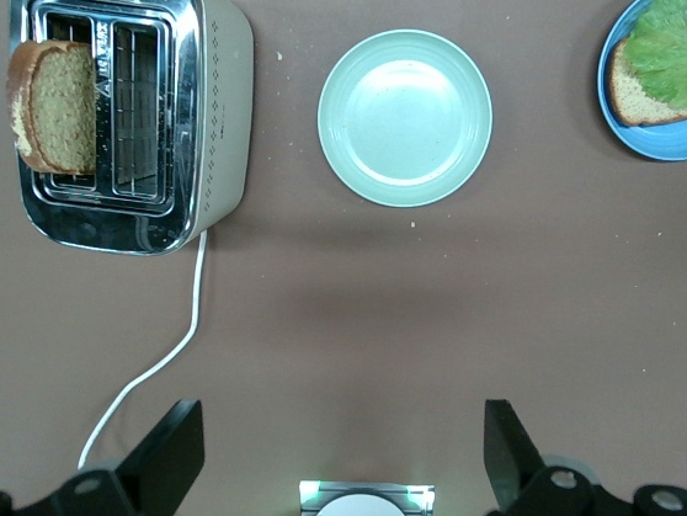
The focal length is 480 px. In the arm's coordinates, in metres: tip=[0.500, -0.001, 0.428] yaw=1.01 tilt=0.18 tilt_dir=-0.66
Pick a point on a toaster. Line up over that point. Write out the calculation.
Toaster: pixel (170, 42)
Where the gripper would land: (373, 186)
Gap right in the image ≈ -0.155 m
Gap up in the image ≈ 0.148 m
Image right, in the arm's axes = (cos(yaw), sin(yaw)) = (cos(1.01), sin(1.01)) = (0.532, 0.847)
Image up, in the arm's axes = (-sin(yaw), cos(yaw)) = (-0.847, 0.532)
Move = gap right × image right + gap up × image up = -0.155 × (0.532, 0.847) + 0.148 × (-0.847, 0.532) = (-0.208, -0.053) m
Target = tip + move = (0.500, -0.001) + (-0.208, -0.053) = (0.292, -0.054) m
Distance to move = √((-0.208)² + (-0.053)²) = 0.215 m
Lined up to begin with (within 0.02 m)? 0.215 ≥ 0.02, so no
